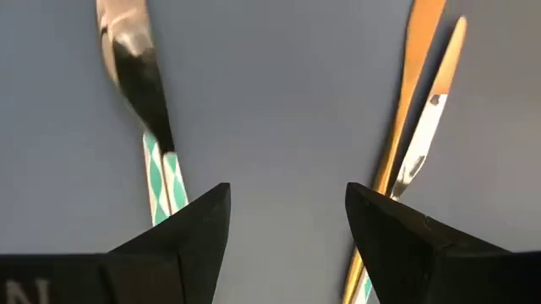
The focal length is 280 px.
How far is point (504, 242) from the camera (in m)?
0.200
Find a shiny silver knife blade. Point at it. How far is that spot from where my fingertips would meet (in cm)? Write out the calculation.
Where the fingertips would meet: at (295, 197), depth: about 10.9 cm
Shiny silver knife blade: at (431, 114), depth: about 15.5 cm
Ahead = object depth - fingertip depth = 15.5 - 10.9 = 4.6 cm
Right of the fingertips: about 8.2 cm
Down from the fingertips: about -3.9 cm
Straight-line distance = sqrt(ahead^2 + right^2 + down^2) = sqrt(4.6^2 + 8.2^2 + (-3.9)^2) = 10.2 cm
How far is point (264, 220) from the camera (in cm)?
16.9
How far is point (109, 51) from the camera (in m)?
0.126
